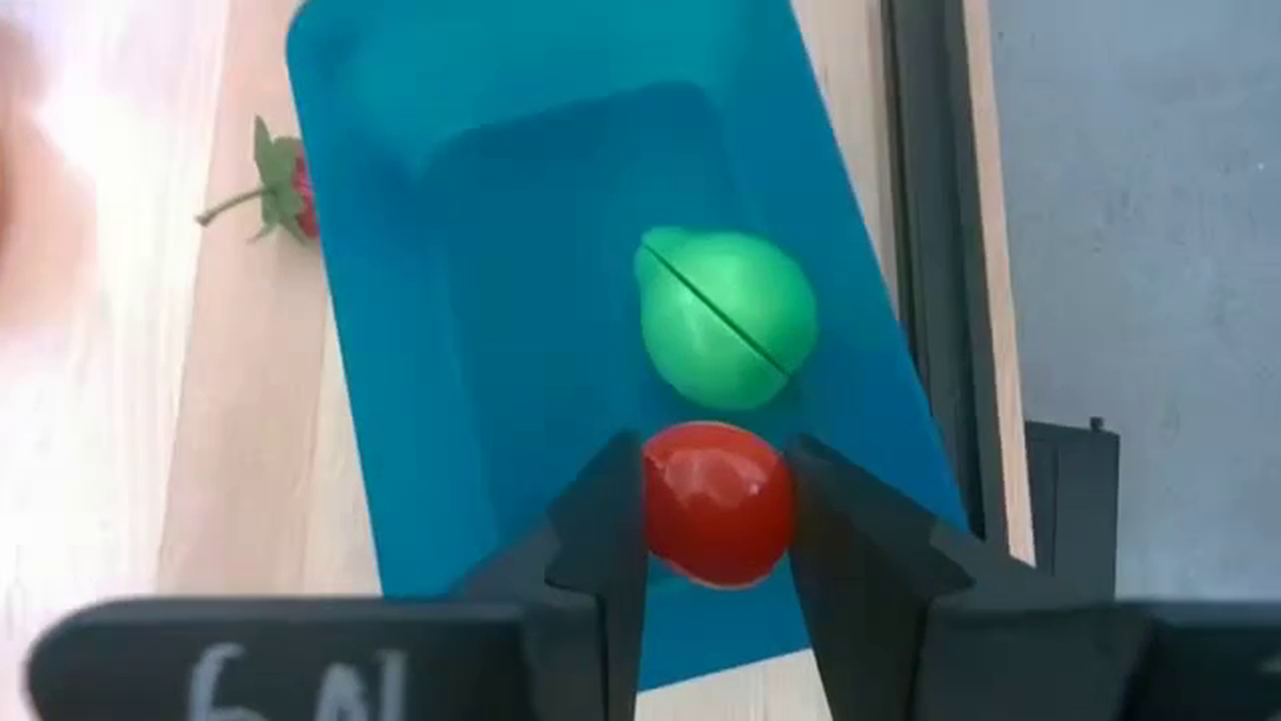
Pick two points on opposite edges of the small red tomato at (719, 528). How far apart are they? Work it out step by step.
True size ≈ 2.4 cm
Opposite edges: (719, 423), (719, 587)
Apparent size = 587 − 423 = 164 px
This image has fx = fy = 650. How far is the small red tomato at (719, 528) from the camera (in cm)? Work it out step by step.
Distance from the camera = focal length × true size ÷ apparent size = 650 × 2.4 ÷ 164 = 9.5 cm
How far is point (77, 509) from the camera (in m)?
0.21
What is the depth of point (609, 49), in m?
0.21
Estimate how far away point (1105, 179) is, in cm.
106.0
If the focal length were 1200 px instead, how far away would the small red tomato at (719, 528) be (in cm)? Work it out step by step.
Distance from the camera = focal length × true size ÷ apparent size = 1200 × 2.4 ÷ 164 = 17.6 cm
